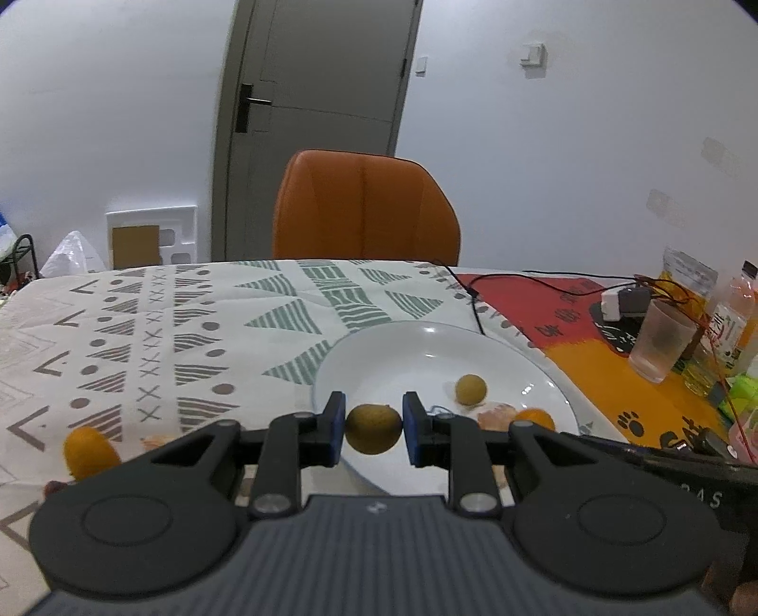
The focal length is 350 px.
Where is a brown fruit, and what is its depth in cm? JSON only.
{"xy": [373, 429], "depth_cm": 12.7}
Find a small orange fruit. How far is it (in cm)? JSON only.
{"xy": [90, 451], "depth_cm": 14.3}
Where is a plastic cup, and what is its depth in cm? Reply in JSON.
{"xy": [661, 341], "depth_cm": 36.4}
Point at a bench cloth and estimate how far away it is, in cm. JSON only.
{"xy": [142, 332], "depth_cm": 29.7}
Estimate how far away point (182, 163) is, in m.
1.29
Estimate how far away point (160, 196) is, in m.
1.32
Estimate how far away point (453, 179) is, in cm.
130.1
